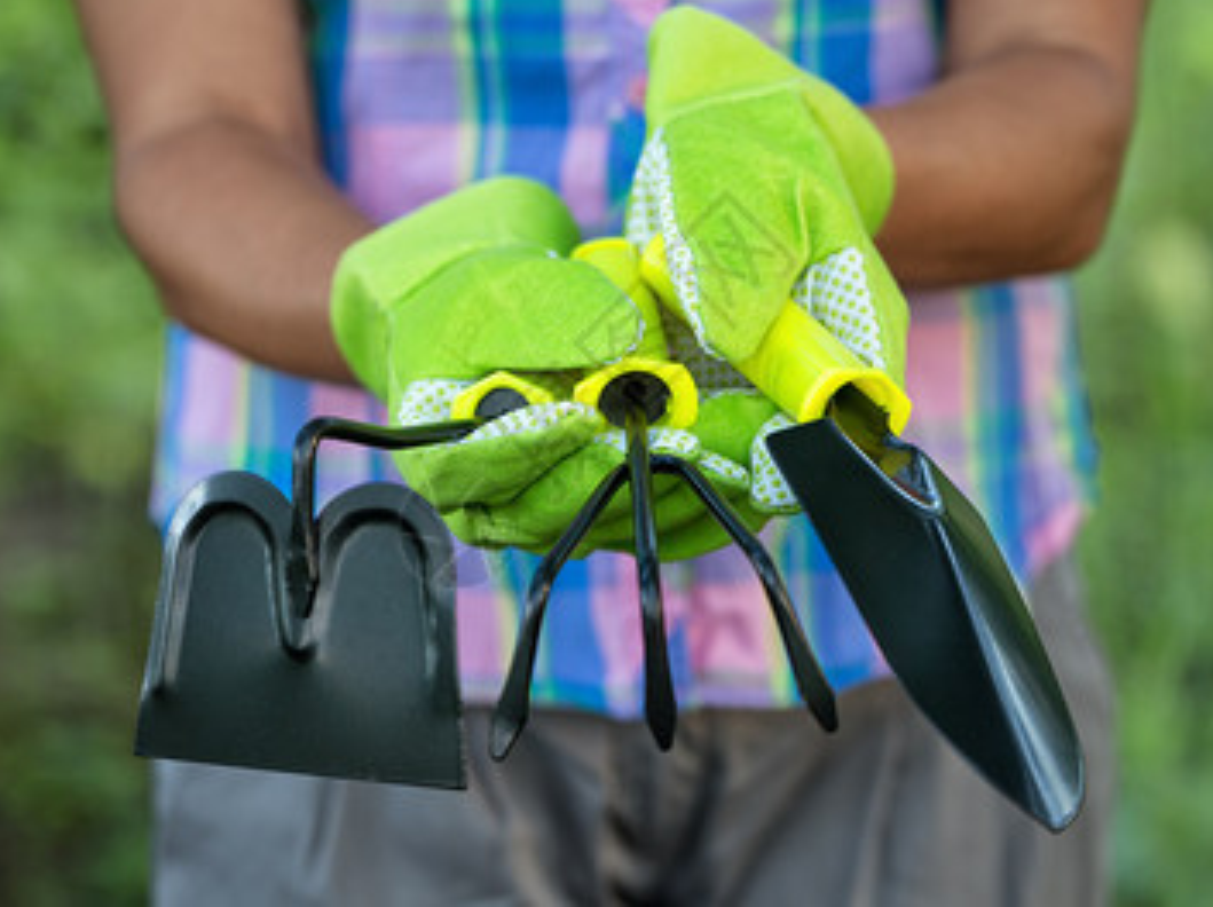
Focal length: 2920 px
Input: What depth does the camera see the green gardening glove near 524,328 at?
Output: 94.7 centimeters
